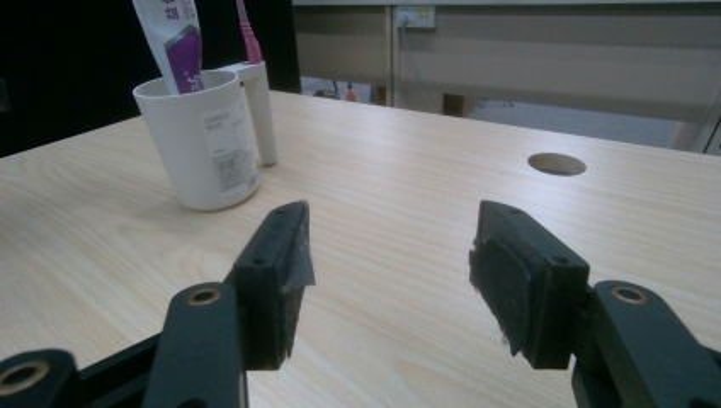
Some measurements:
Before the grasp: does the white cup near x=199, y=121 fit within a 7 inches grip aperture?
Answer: yes
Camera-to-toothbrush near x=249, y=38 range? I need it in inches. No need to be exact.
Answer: about 13 inches
